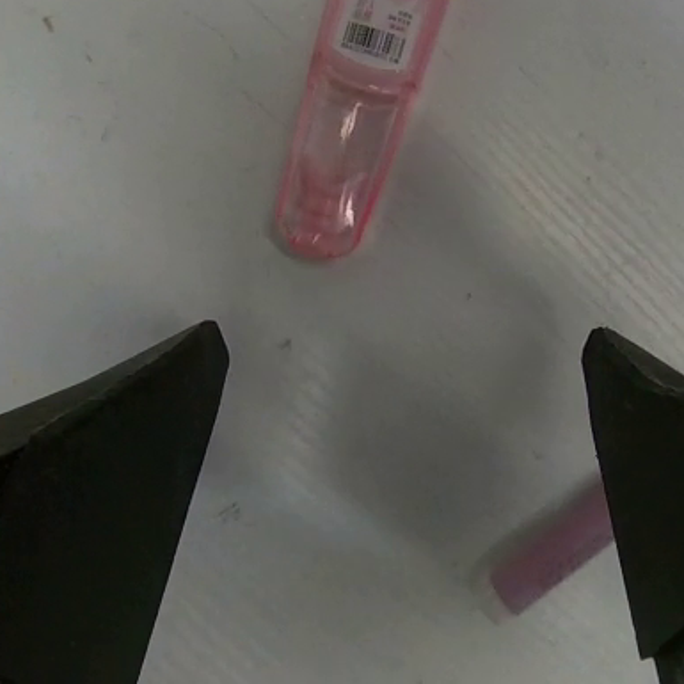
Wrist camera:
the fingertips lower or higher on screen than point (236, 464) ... Higher.
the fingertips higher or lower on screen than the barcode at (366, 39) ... Lower.
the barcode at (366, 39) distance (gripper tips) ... 6.6 centimeters.
